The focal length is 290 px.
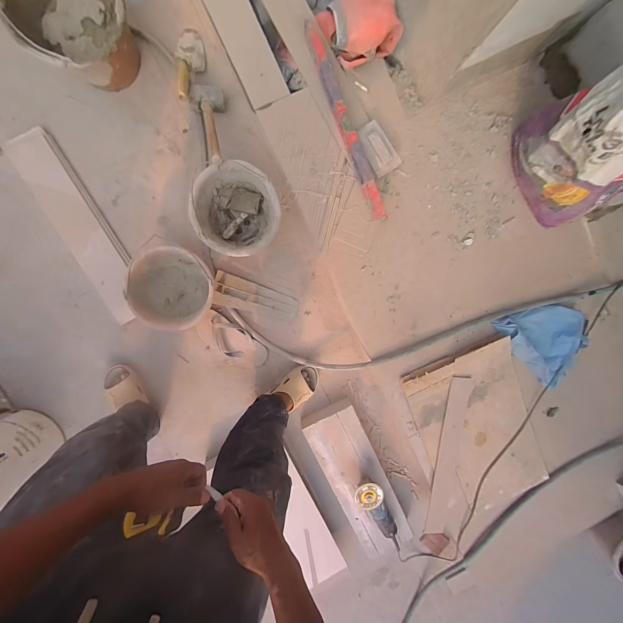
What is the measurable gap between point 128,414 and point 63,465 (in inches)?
6.02

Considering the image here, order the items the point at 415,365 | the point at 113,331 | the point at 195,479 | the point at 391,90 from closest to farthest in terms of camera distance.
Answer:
the point at 195,479, the point at 391,90, the point at 113,331, the point at 415,365

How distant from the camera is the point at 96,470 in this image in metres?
0.537

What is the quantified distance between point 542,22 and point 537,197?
0.421 meters

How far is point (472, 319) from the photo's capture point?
100.4 centimetres

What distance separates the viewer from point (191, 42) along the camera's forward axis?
0.885 meters

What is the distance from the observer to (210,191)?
840 millimetres

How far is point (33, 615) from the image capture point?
32.2 centimetres

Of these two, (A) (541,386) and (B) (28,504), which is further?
(A) (541,386)

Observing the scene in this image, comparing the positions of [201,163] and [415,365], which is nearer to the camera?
[201,163]

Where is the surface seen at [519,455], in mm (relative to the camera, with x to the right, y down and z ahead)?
(815, 563, 1121)

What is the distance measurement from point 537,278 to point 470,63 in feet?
2.243

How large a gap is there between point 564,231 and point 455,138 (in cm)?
50.4

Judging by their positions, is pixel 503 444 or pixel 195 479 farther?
pixel 503 444

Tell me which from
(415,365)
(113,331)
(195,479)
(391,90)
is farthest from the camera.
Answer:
(415,365)

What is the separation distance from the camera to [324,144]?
0.825m

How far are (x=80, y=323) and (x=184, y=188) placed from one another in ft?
1.870

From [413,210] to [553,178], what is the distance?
0.370 meters

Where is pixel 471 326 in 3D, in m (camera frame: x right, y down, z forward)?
(0.561, 0.051, 1.002)

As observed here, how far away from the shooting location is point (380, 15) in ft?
2.581

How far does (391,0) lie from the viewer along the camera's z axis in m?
0.768

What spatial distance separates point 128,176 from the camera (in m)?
0.923

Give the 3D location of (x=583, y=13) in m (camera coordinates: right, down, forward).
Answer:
(0.692, -0.759, 0.727)
